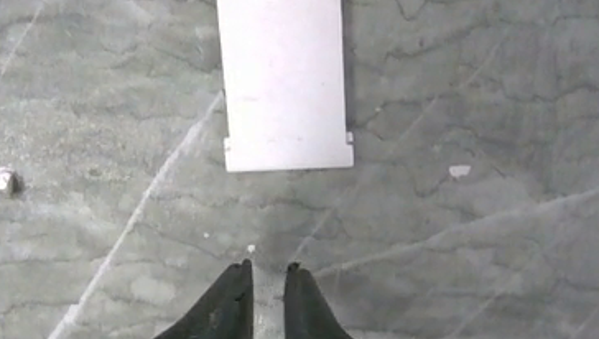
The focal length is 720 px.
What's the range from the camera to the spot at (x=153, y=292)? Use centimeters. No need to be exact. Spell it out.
sixteen centimetres
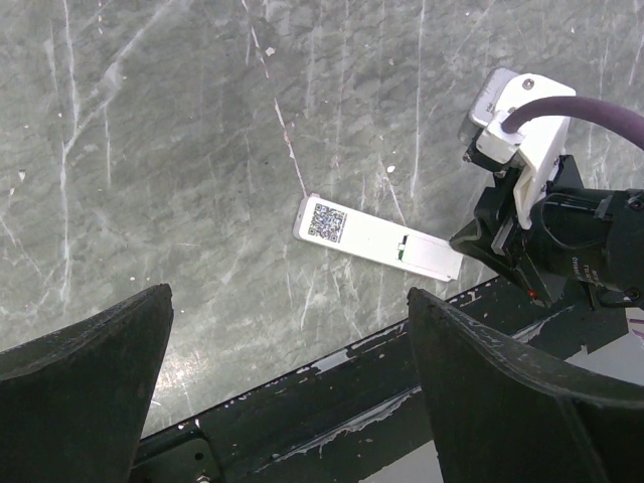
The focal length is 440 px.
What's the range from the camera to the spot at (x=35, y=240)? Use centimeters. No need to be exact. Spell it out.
twenty-nine centimetres
